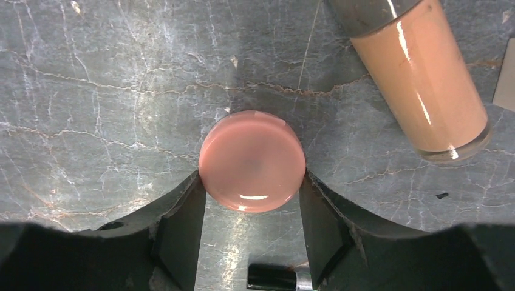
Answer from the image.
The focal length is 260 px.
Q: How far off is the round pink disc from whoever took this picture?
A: 12.7cm
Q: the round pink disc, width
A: 5.2cm
